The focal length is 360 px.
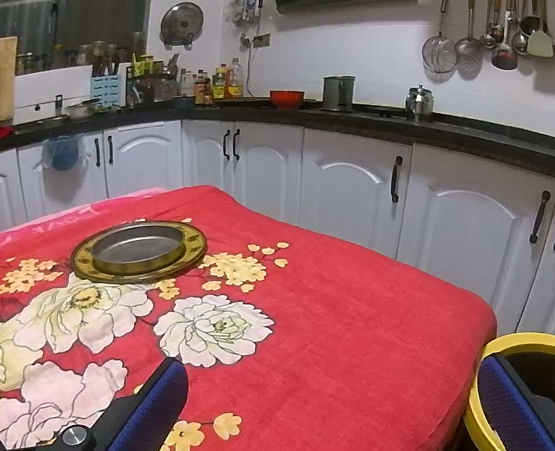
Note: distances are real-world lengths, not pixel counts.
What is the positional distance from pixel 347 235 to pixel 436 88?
764mm

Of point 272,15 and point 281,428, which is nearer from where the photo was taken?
point 281,428

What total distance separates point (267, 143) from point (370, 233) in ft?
1.709

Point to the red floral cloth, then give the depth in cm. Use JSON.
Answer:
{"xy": [318, 336], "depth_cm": 32.1}

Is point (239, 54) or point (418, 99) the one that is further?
point (239, 54)

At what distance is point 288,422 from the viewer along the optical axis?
0.223 metres

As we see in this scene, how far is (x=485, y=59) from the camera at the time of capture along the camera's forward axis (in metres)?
1.102

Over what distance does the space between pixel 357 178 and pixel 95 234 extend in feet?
2.451

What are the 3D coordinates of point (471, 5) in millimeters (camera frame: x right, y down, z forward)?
(714, -907, 1062)

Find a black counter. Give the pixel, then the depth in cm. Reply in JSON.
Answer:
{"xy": [502, 140], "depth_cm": 70.2}

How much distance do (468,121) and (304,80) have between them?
893 mm

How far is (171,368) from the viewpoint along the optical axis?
0.332ft

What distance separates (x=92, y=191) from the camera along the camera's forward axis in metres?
1.474

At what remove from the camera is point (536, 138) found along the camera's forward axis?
3.350 feet

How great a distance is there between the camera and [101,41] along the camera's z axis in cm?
178.3

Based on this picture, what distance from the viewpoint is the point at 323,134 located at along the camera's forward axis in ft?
3.555

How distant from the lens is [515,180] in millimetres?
678

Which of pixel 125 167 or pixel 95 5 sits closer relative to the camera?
pixel 125 167

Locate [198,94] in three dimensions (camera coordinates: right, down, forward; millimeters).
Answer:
(-516, -834, 2134)
